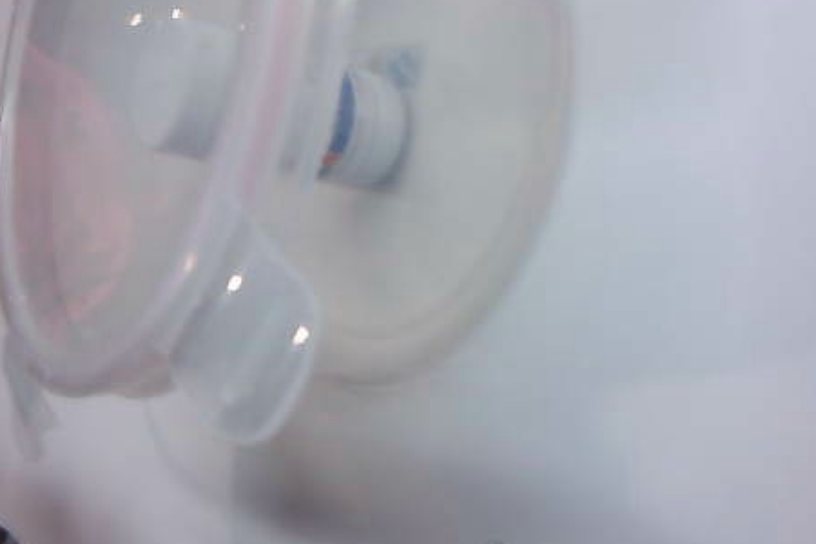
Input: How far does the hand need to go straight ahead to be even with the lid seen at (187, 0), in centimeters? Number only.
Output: 13.4
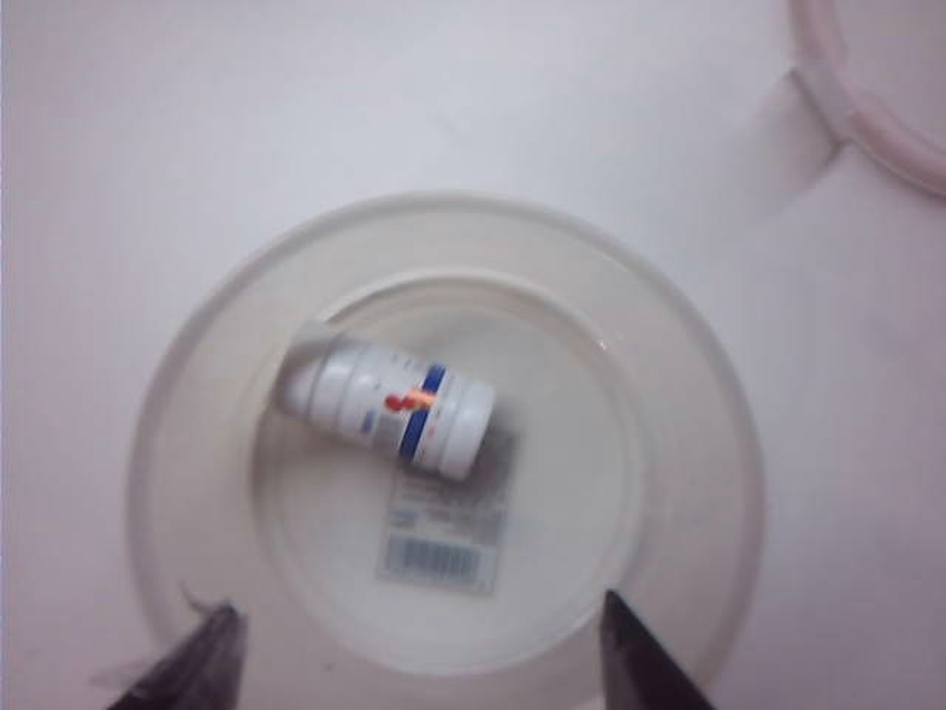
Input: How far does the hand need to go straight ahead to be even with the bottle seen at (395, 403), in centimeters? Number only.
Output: 9.9
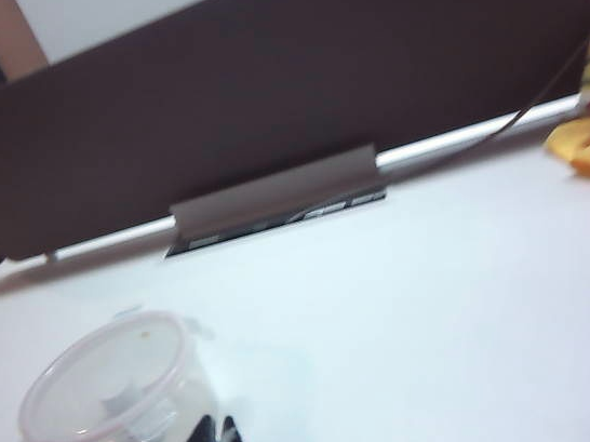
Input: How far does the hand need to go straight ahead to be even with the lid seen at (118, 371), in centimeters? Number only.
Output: 24.4
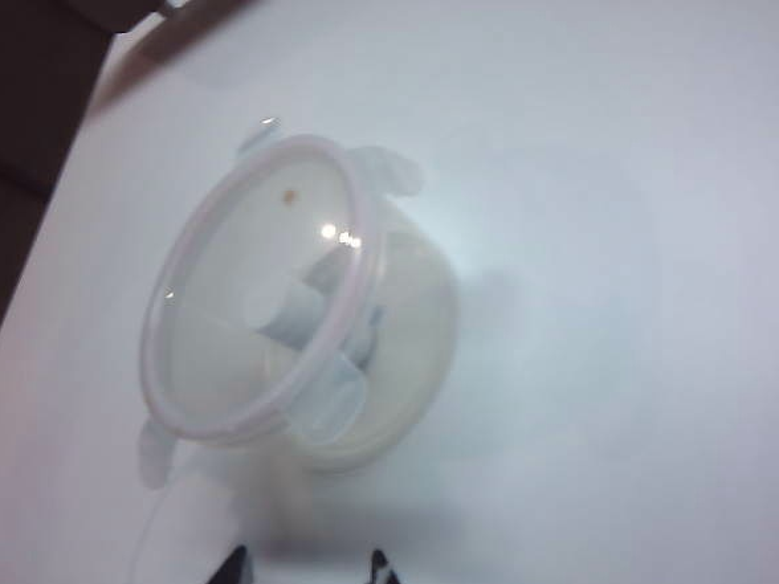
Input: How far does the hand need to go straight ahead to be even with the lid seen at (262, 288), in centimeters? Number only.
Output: 19.9
